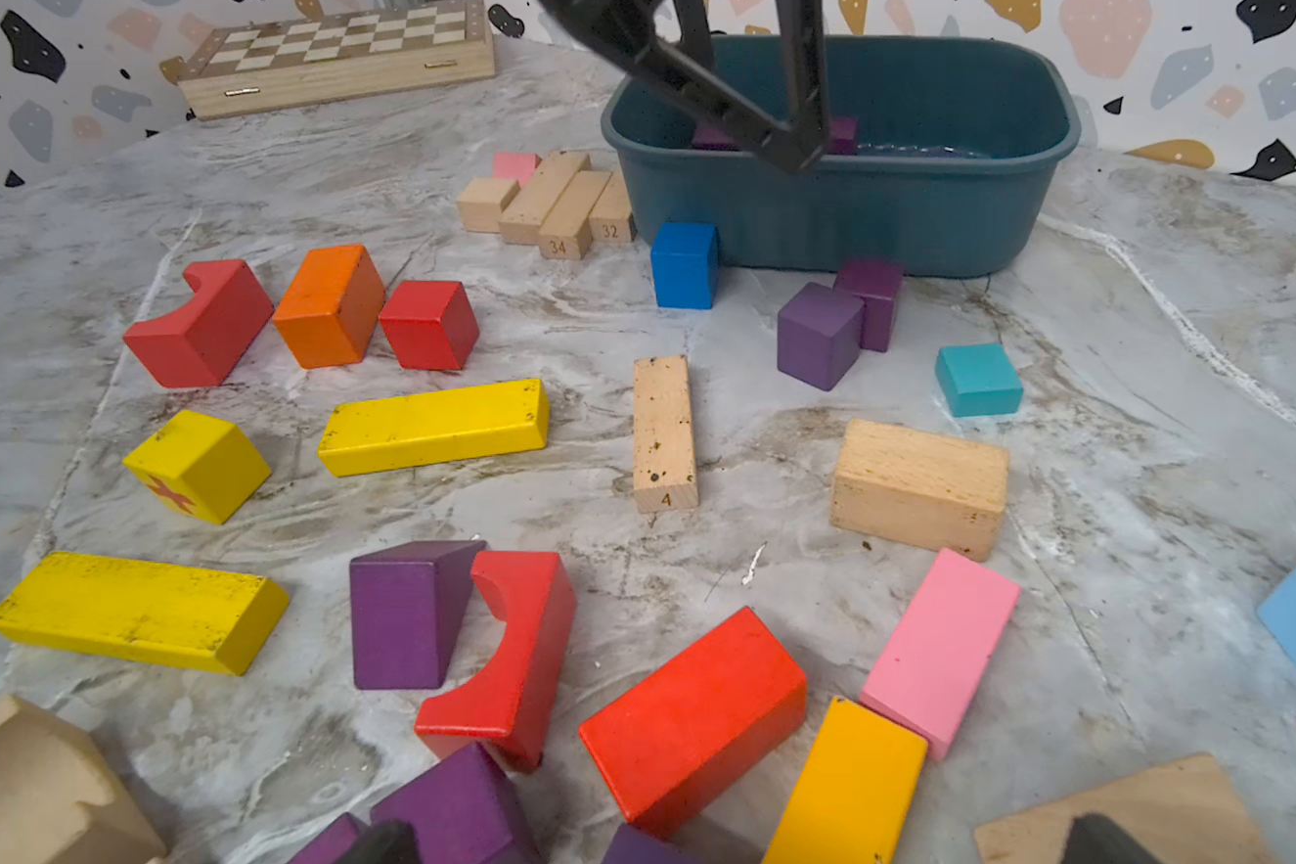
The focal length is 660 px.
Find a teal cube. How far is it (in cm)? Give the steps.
Position in the image: (976, 373)
Edges: (940, 384), (1018, 377)
Span in the image = sqrt((1018 - 940)^2 + (384 - 377)^2) = 78 px
True span: about 3.3 cm
Depth = focal length * true span / span in the image = 660 * 3.3 / 78 = 27.9 cm
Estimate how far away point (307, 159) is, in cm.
48.4
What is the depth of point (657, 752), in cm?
17.4
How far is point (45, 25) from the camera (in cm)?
51.1
